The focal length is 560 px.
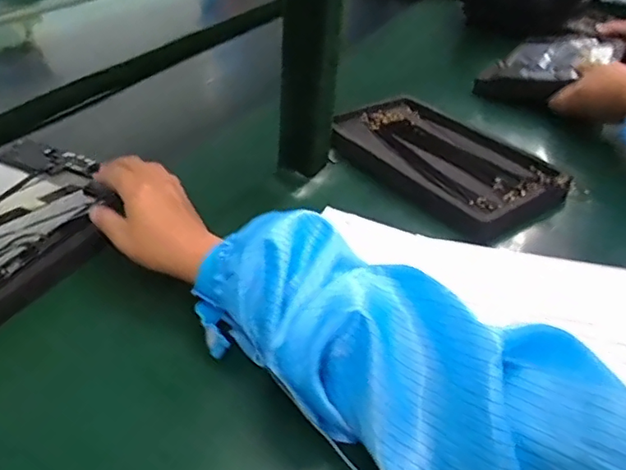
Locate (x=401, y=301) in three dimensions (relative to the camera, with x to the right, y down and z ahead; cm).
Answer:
(5.3, 4.0, 33.6)

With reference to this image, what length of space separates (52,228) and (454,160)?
0.404 m

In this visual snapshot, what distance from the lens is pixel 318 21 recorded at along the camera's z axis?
498 millimetres

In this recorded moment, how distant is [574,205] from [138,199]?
418mm

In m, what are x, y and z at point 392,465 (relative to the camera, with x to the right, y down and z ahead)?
(0.042, 0.121, 0.292)

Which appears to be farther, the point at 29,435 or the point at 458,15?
the point at 458,15

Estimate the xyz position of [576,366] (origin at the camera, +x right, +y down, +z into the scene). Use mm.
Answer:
(148, 74, 313)

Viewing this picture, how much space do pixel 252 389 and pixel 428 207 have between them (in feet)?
0.886

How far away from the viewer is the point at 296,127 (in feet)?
1.822

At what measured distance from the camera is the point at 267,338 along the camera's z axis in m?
0.338

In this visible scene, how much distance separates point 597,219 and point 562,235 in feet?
0.155

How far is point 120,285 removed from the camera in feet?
1.377

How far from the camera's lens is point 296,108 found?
1.785ft

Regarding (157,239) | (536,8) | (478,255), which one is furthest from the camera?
(536,8)

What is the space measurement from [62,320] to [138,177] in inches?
4.64

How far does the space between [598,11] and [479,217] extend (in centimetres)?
89.0

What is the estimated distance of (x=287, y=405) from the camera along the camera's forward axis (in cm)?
34.6

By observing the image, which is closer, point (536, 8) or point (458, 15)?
point (536, 8)

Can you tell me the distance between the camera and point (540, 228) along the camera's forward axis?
0.555 m

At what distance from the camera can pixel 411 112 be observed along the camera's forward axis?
0.697 meters

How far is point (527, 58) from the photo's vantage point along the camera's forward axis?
2.662ft

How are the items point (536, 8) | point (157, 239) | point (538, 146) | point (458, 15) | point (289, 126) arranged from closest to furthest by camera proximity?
point (157, 239)
point (289, 126)
point (538, 146)
point (536, 8)
point (458, 15)

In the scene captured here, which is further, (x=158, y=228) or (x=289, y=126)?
(x=289, y=126)
